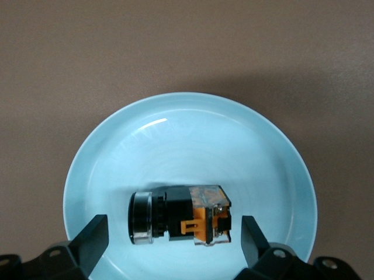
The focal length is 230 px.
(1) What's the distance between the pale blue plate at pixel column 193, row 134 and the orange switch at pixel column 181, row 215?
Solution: 5.6 cm
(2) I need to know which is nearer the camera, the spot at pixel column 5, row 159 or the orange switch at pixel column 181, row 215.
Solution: The orange switch at pixel column 181, row 215
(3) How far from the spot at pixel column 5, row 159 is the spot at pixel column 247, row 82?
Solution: 20.3 cm
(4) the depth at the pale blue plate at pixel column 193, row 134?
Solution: 16.5 cm
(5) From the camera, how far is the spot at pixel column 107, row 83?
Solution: 17.0 cm
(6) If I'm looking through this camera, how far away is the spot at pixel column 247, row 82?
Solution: 16.4 cm
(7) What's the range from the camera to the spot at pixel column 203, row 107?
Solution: 15.6 cm
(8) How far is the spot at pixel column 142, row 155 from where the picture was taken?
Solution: 17.1 cm
